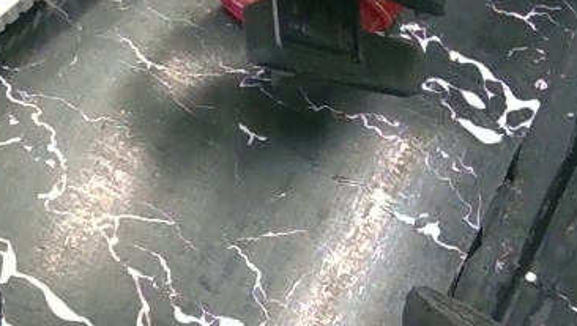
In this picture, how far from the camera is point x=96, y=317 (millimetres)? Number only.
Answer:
324
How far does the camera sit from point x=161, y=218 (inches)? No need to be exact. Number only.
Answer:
14
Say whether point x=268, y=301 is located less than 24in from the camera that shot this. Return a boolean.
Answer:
true
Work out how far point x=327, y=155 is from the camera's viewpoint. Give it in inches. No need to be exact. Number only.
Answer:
15
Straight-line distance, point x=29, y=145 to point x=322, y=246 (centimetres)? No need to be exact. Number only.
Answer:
16
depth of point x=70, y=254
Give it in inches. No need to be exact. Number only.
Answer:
13
